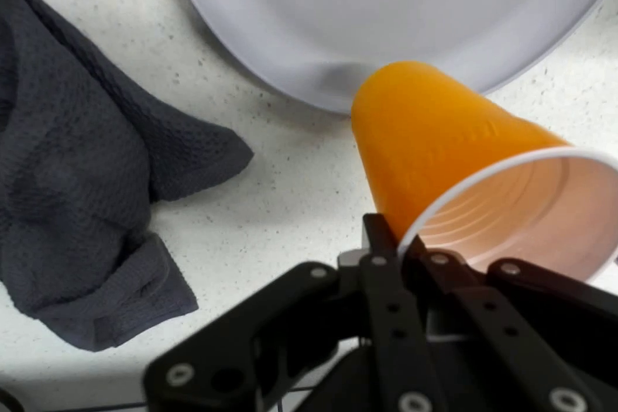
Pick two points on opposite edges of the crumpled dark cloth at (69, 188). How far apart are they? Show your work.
Actual size ≈ 14.3 cm
Edges: (3, 284), (140, 86)
Size in pixels = √((140 - 3)² + (284 - 86)²) = 241 px
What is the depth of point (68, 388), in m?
0.42
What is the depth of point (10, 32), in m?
0.20
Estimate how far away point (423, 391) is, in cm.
7.1
